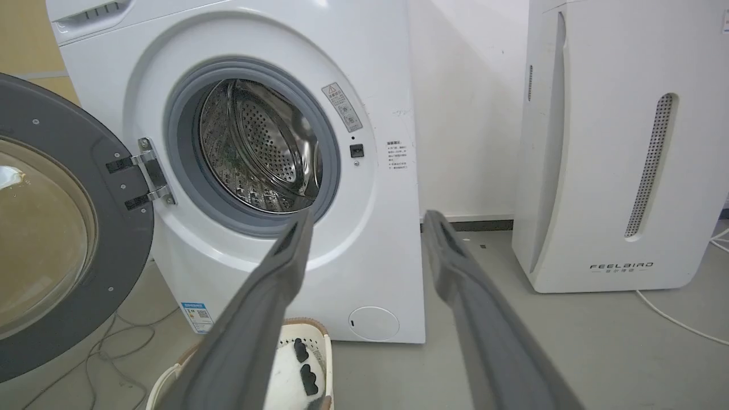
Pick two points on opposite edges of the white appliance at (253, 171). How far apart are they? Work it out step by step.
Real span ≈ 54.2 cm
Edges: (102, 171), (415, 171)
Span in pixels = 415 - 102 = 313 px
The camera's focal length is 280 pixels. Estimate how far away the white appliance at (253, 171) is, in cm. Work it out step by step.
Depth = focal length · real span / span in pixels = 280 · 54.2 / 313 = 48.5 cm
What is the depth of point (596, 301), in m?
0.703
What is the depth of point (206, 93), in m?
0.511
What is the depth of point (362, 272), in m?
0.568
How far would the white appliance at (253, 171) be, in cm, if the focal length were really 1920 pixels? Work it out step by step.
Depth = focal length · real span / span in pixels = 1920 · 54.2 / 313 = 332.5 cm
